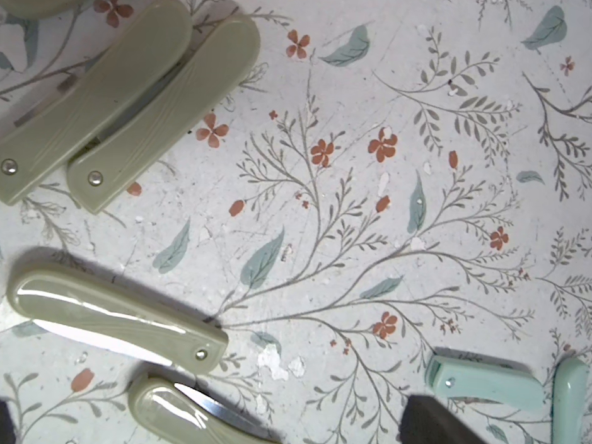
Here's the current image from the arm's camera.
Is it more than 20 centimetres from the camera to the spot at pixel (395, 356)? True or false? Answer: true
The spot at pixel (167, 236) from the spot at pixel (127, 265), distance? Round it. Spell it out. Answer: two centimetres
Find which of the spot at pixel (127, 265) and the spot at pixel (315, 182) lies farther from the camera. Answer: the spot at pixel (315, 182)
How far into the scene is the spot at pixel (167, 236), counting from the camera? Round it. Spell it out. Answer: eighteen centimetres
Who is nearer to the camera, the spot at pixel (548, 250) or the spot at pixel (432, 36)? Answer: the spot at pixel (432, 36)
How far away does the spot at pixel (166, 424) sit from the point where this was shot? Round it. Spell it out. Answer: twenty centimetres
